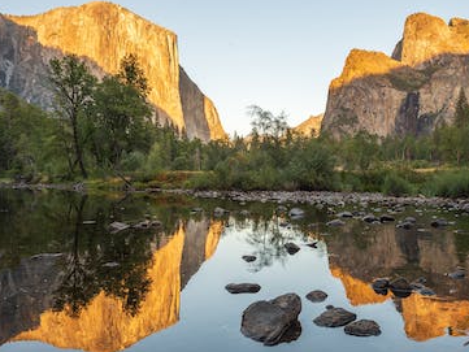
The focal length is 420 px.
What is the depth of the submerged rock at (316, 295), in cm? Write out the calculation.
Edges: (305, 296), (327, 295)
Actual size ~ 40.4 cm
Size in pixels = sqrt((327 - 305)**2 + (296 - 295)**2) = 22 px
Distance = focal length * actual size / size in pixels = 420 * 40.4 / 22 = 771.3 cm
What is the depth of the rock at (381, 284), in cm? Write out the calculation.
Edges: (372, 283), (389, 283)
Actual size ~ 34.7 cm
Size in pixels = 389 - 372 = 17 px
Distance = focal length * actual size / size in pixels = 420 * 34.7 / 17 = 857.3 cm
